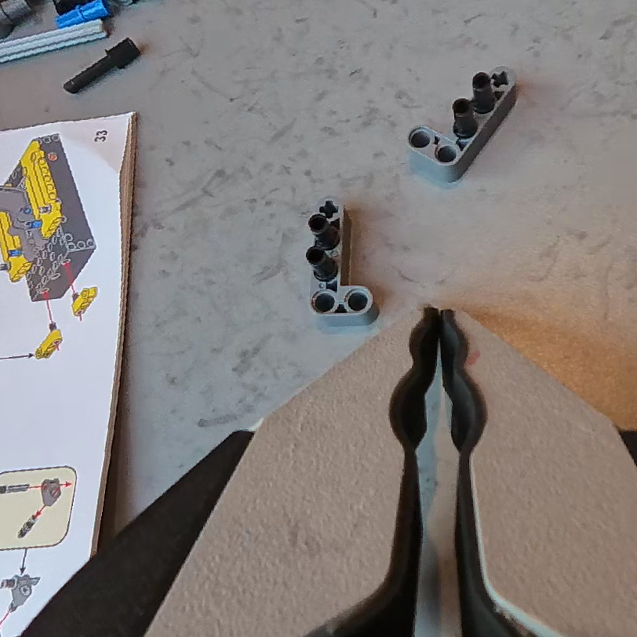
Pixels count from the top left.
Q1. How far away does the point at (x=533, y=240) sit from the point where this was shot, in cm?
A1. 15.2 cm, roughly.

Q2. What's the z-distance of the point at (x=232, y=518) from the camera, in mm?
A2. The camera is 83 mm from the point at (x=232, y=518).

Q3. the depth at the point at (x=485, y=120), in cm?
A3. I'd estimate 15.8 cm.

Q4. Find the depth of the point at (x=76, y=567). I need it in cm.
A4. About 15.0 cm.

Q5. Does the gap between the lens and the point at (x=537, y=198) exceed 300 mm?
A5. Nope.

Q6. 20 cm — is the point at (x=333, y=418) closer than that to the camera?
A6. Yep.

